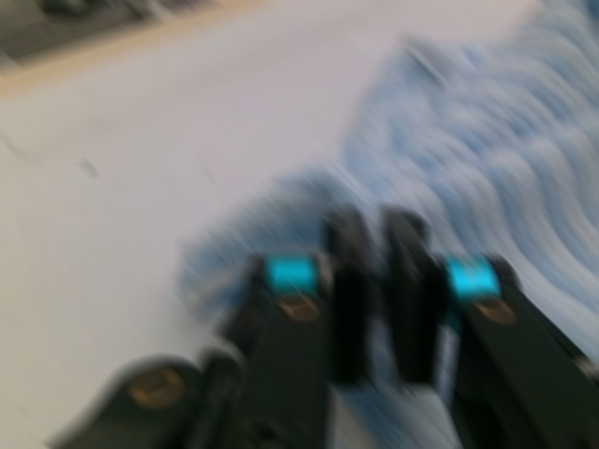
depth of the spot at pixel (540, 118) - 0.177 m
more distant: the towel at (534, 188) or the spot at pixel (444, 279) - The towel at (534, 188)
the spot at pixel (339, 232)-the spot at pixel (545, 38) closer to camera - The spot at pixel (339, 232)
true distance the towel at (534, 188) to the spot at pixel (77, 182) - 0.201 m
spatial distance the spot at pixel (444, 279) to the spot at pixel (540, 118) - 0.142 m
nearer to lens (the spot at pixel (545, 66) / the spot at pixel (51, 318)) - The spot at pixel (51, 318)
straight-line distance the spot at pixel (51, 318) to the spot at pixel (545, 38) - 0.251 m
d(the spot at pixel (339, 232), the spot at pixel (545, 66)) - 0.164 m
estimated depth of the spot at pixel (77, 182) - 0.197 m
